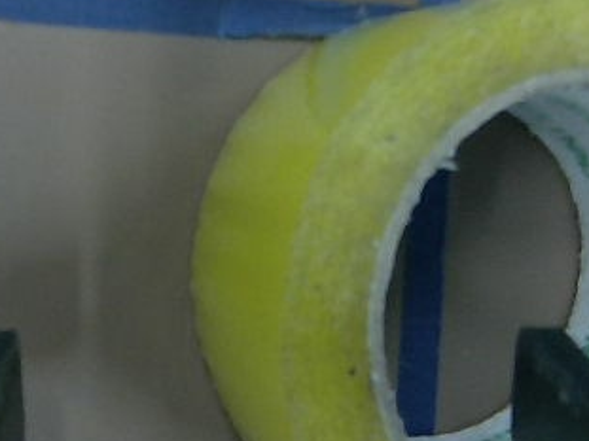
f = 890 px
<question>the depth at the spot at pixel (497, 201), in cm? Tell me briefly.</question>
<answer>It's roughly 21.0 cm from the lens.</answer>
<question>the camera and the spot at pixel (214, 438) more than 27 cm apart?</question>
<answer>nope</answer>
<question>Camera distance of the spot at pixel (135, 21), in cm? Tell me briefly.</question>
<answer>17.3 cm.</answer>
